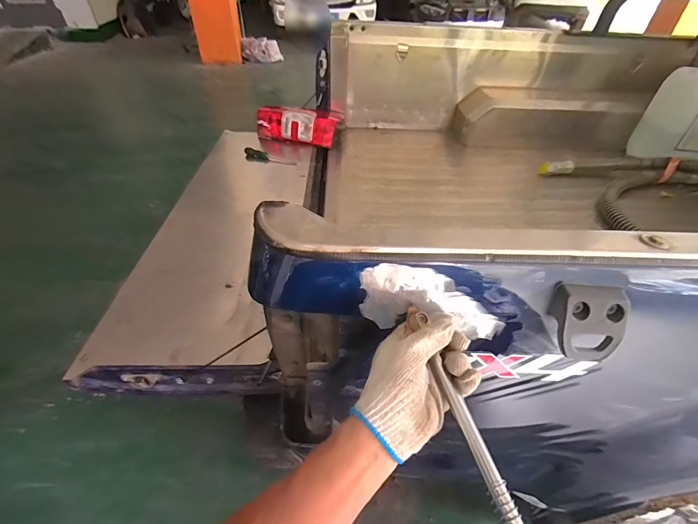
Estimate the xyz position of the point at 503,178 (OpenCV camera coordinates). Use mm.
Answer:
(681, -369, 1506)

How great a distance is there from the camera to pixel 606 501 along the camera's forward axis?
2.335 ft

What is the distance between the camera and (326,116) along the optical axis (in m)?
1.72

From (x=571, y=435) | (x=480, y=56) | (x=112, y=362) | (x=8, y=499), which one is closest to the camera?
(x=571, y=435)

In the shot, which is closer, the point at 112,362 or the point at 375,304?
the point at 375,304

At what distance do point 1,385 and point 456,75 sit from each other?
2.59 m

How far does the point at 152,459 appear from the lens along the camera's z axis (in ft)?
4.55

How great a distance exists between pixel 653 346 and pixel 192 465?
1.57m

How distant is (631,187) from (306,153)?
53.91 inches

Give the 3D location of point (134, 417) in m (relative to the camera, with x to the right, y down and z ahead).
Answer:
(-0.918, 0.666, 1.463)

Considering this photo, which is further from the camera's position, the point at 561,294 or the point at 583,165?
the point at 583,165

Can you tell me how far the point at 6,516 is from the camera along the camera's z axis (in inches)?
47.15

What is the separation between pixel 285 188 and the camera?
143.8 cm

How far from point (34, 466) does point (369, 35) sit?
2215 mm

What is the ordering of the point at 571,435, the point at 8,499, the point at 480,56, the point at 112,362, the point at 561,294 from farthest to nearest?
1. the point at 480,56
2. the point at 8,499
3. the point at 112,362
4. the point at 571,435
5. the point at 561,294

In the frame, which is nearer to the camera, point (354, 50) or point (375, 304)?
point (375, 304)

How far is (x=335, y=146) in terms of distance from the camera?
1659 millimetres

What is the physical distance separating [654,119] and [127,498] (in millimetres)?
2667

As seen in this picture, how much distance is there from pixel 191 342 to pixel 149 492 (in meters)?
0.92

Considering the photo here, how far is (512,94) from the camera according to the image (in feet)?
5.64

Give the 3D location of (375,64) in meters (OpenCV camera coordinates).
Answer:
(0.126, -0.927, 1.608)

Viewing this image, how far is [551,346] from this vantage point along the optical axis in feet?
1.44

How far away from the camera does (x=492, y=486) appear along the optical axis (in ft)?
0.97
